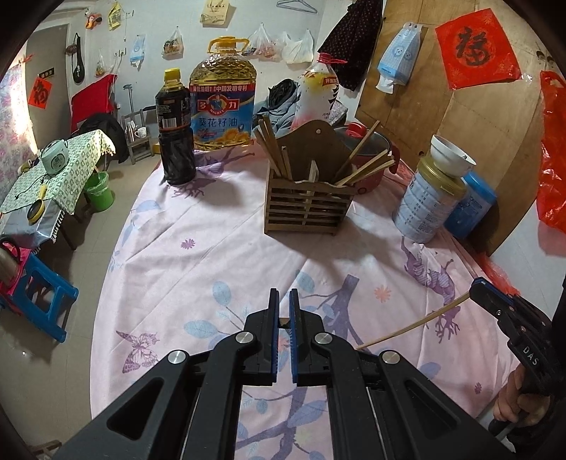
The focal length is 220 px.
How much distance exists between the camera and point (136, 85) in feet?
5.019

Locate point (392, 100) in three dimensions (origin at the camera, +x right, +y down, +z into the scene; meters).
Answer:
(0.519, -0.671, 0.784)

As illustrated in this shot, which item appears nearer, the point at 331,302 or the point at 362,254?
the point at 331,302

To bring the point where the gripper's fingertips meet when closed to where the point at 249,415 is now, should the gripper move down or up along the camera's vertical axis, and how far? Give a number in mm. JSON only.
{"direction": "down", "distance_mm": 179}

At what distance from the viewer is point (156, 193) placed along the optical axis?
416 millimetres

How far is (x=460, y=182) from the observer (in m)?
0.345

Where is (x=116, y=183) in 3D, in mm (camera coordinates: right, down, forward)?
(-1554, -537, 1531)

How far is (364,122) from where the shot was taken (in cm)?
105.6

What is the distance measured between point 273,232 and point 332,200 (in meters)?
0.124

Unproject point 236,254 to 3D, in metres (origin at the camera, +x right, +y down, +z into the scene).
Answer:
(-0.079, 0.022, 0.357)

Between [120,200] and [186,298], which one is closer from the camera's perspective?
[186,298]

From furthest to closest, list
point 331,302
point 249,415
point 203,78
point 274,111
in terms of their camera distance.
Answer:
point 274,111 → point 203,78 → point 331,302 → point 249,415

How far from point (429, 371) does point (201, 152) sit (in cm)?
67.5

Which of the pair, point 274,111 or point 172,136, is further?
point 274,111

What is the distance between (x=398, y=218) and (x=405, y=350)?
0.309m

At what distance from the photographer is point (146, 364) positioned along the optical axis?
0.696ft

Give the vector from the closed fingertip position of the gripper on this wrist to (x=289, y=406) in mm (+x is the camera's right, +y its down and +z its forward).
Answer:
(7, 172, 84)

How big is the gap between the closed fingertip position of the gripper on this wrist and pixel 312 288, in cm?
21.5

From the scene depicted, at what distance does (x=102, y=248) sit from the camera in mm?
1092

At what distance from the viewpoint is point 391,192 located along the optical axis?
1.770ft

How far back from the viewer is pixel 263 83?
1936mm

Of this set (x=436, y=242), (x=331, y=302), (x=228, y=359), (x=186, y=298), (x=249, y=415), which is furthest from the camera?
(x=436, y=242)

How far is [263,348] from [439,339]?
0.389 m

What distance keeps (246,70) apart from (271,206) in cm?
33.7

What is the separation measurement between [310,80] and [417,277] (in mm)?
510

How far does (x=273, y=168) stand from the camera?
29.6cm

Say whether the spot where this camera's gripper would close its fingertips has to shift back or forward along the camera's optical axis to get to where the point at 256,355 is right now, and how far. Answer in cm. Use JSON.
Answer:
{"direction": "back", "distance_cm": 5.6}
